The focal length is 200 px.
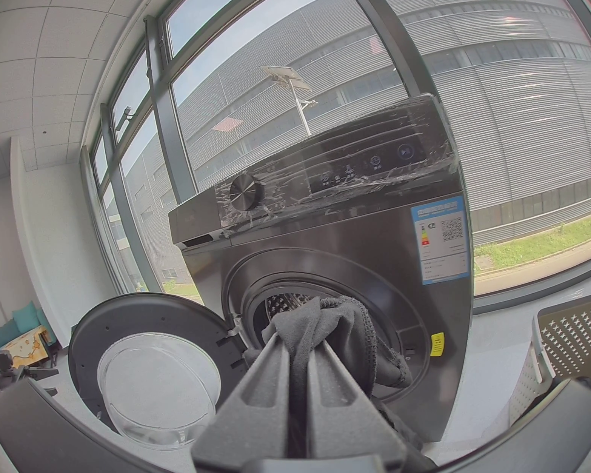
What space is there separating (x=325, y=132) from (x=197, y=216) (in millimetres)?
306

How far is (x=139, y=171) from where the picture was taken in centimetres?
173.2

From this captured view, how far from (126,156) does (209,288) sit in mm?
2545

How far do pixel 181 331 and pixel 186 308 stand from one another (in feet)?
0.18

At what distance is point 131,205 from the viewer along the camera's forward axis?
6.659 ft

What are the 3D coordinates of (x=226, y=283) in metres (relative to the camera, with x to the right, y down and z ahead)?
(-0.156, 0.107, 0.426)

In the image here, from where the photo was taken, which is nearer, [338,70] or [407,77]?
[407,77]

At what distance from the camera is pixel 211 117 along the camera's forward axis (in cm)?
112.0

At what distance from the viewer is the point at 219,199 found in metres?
0.35

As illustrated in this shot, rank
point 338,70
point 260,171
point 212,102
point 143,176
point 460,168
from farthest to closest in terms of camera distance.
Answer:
point 143,176 > point 212,102 > point 338,70 > point 260,171 > point 460,168

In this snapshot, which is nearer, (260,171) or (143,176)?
(260,171)

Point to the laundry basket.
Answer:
[587,330]

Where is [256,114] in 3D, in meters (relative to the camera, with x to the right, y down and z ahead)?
(-0.220, -0.682, 0.978)

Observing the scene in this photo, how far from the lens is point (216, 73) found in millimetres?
1008

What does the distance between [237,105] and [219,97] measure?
7.41 inches

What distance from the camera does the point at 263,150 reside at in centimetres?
102.0

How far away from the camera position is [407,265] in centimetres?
24.5

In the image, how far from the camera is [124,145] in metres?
1.72
